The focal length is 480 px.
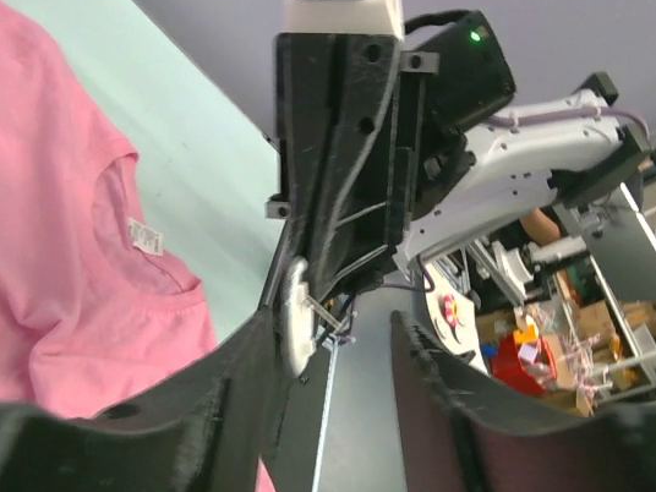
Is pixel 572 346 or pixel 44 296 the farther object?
pixel 572 346

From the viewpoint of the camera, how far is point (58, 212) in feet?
1.316

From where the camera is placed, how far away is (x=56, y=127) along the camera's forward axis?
443 millimetres

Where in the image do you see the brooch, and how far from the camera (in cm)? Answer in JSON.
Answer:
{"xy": [296, 316], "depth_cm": 18.2}

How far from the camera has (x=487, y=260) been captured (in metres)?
1.454

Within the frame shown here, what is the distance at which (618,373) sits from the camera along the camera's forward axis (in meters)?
3.666

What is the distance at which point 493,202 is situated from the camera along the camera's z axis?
1.703 ft

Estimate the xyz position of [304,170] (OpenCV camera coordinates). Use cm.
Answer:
(-1.0, -3.2, 20.4)

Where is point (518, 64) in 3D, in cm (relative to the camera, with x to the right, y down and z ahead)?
(28.4, -27.1, 71.4)

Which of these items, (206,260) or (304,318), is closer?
(304,318)

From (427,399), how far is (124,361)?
362 millimetres

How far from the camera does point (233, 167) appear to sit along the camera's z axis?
66.6 centimetres

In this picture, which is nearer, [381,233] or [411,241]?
[381,233]

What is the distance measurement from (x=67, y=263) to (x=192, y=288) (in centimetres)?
12.6

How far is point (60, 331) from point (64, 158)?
0.169 m

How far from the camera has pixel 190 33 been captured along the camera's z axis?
733 millimetres

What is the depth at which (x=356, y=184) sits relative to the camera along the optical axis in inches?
9.41

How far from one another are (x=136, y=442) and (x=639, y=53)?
854 millimetres
